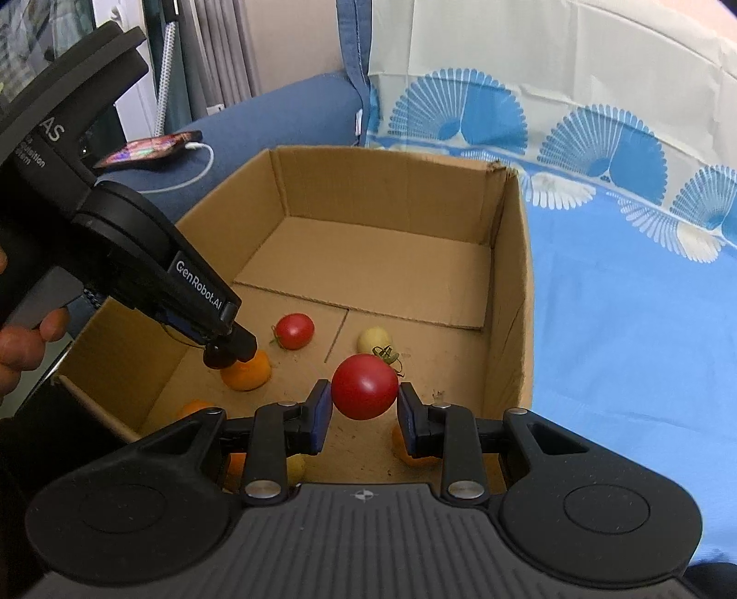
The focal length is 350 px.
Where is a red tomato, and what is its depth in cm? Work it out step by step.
Pixel: (364, 387)
Opposite edges: (342, 413), (384, 362)
Span in the image = √((384 - 342)² + (413 - 362)²) = 66 px
Actual span ≈ 2.8 cm
Distance from the camera = focal length · actual span / span in the image = 350 · 2.8 / 66 = 14.8 cm
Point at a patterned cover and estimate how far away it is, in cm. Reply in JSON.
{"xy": [610, 102], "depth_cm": 41.6}
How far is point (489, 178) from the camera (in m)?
0.317
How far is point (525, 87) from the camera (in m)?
0.479
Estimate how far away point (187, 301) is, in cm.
12.2
